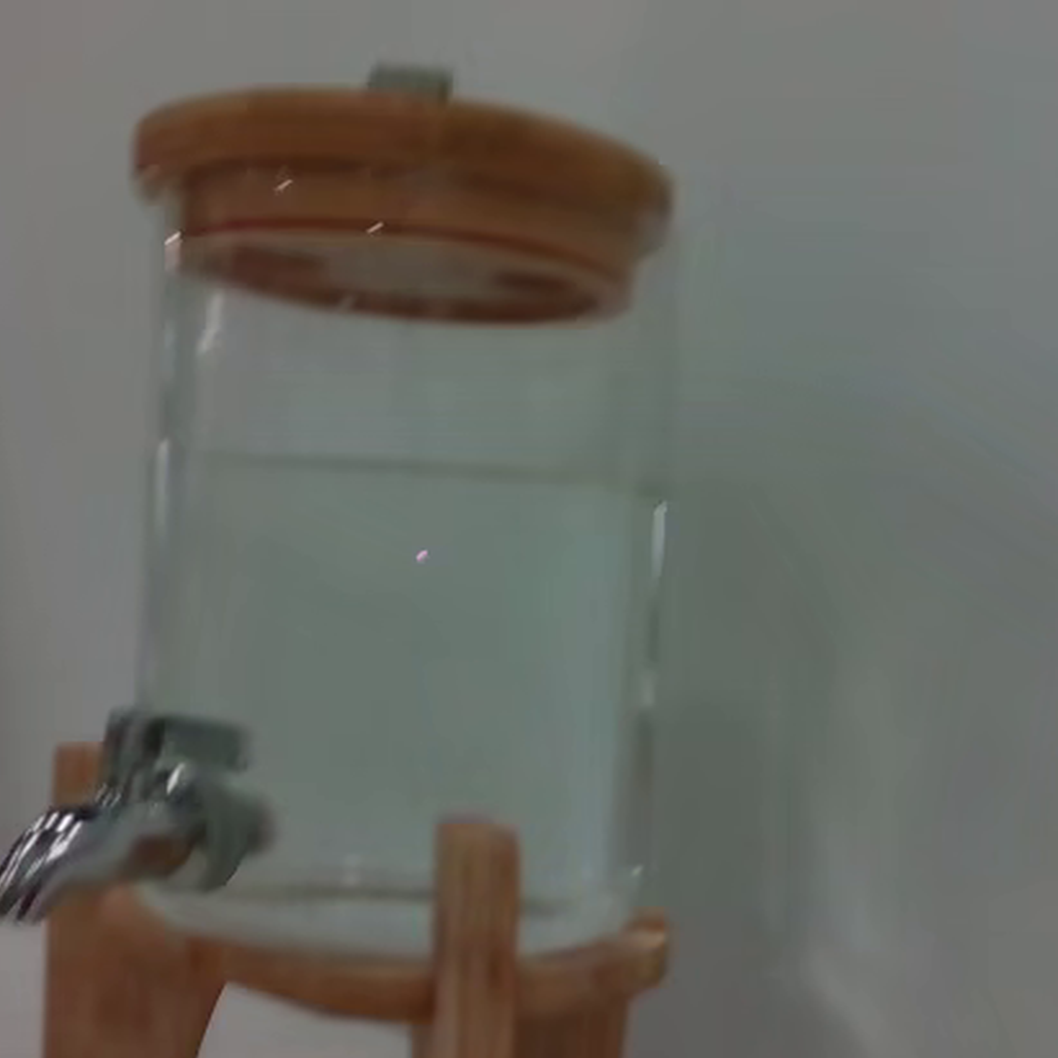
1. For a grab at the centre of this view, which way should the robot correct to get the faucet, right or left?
left
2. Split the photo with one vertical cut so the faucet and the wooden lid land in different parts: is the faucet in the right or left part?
left
